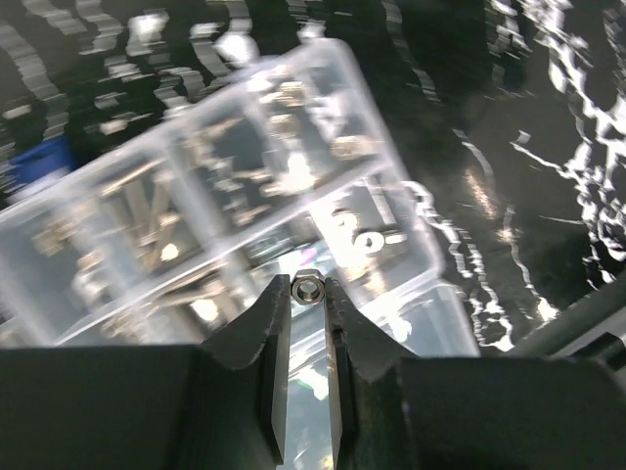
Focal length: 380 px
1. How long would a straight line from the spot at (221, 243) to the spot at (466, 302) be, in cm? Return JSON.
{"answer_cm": 16.1}
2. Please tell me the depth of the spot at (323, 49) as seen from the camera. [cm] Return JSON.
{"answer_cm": 21.2}
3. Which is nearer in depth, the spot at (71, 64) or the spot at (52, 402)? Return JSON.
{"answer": "spot at (52, 402)"}
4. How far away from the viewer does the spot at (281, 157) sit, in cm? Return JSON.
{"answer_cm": 21.9}
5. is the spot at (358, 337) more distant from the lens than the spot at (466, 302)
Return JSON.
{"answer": false}
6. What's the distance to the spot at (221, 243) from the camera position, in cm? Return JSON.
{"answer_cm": 22.2}
